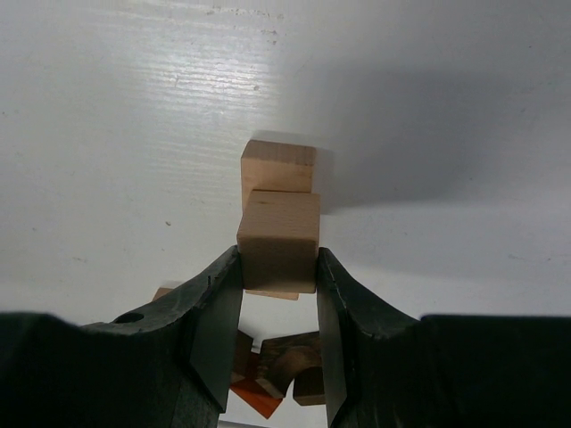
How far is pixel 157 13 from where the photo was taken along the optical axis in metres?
0.122

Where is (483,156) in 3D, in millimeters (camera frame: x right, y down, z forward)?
(77, -23, 142)

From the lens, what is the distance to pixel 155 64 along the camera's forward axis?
13.4cm

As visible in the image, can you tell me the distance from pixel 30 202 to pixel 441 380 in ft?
0.742

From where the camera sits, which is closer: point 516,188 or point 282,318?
point 516,188

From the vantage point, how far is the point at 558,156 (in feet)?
0.453

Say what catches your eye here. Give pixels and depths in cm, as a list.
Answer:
- small tan block (278,235): 12.5 cm

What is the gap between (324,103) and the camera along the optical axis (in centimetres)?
13.6

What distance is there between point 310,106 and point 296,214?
43 millimetres

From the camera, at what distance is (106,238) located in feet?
0.666

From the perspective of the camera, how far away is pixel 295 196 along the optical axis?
143 mm

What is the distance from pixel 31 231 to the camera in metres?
0.207

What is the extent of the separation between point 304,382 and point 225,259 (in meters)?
0.159

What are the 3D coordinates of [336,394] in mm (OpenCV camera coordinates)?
(10, 40, 77)

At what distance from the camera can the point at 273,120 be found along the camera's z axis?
14.3cm

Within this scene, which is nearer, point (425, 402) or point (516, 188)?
point (425, 402)

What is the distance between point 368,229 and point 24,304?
264 millimetres

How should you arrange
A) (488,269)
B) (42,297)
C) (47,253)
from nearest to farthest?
1. (488,269)
2. (47,253)
3. (42,297)
